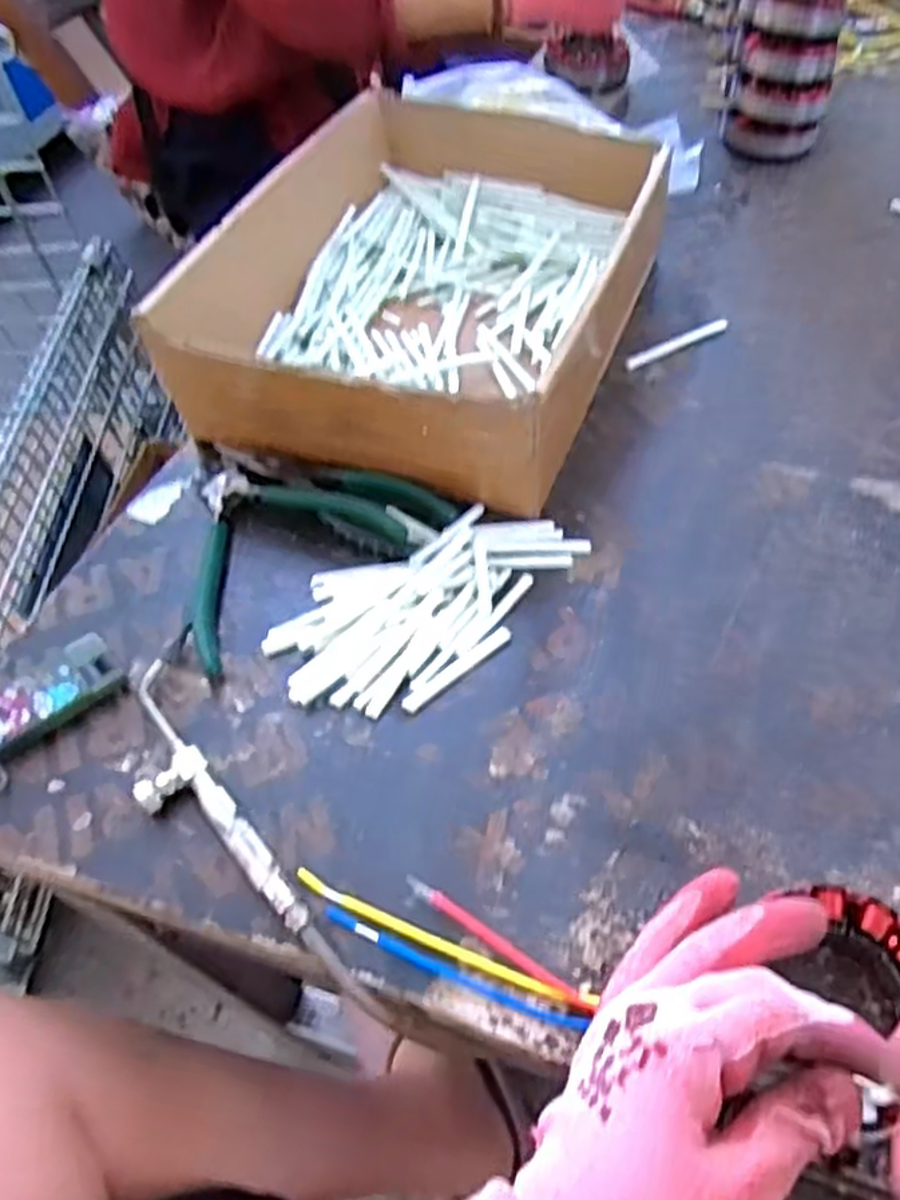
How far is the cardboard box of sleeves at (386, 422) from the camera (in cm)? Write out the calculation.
Edges: (159, 281), (600, 386)
Physical size ≈ 31.8 cm
Apparent size = √((600 - 159)² + (386 - 281)²) = 453 px
Focal length ≈ 840 px
Depth = focal length × physical size / apparent size = 840 × 31.8 / 453 = 59.0 cm
